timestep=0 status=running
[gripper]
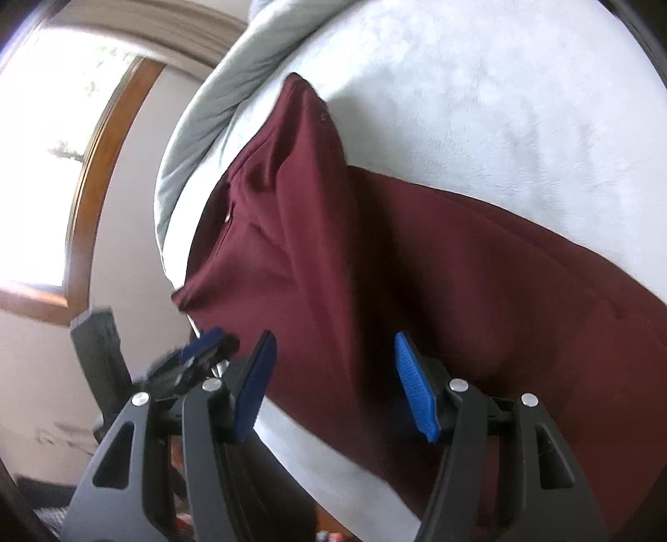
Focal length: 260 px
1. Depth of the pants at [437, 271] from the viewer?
13.6 centimetres
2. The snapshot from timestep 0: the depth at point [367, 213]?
17.3 centimetres
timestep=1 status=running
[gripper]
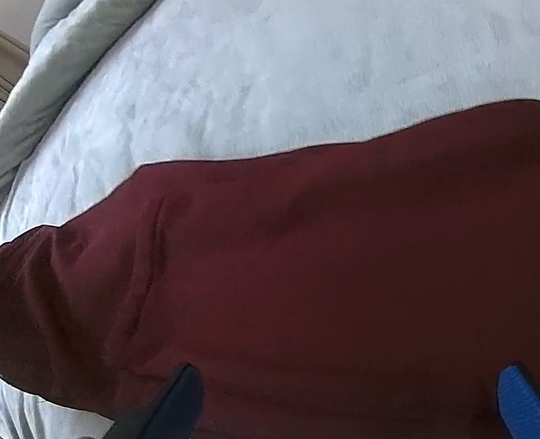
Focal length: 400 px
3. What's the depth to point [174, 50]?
53.6 centimetres
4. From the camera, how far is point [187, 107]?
42.1 centimetres
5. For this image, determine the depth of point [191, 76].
45.7 centimetres
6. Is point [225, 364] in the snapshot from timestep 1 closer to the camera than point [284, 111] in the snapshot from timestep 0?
yes
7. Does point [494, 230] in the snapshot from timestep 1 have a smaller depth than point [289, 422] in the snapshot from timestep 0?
yes
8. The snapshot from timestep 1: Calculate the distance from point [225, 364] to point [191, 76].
36.4 centimetres
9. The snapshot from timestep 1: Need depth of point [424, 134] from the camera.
18.2 centimetres
